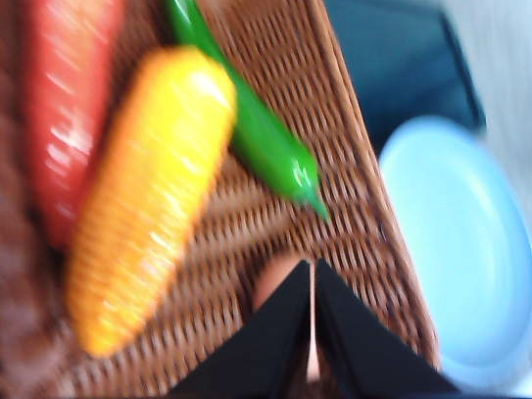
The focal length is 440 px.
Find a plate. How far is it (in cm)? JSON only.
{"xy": [453, 197], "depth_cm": 40.5}
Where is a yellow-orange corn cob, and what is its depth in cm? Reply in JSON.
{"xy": [173, 124], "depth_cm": 19.7}
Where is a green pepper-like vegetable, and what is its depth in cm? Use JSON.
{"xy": [276, 156], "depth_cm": 24.6}
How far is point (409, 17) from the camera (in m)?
0.459
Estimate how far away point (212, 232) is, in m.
0.243
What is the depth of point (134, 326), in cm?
17.7
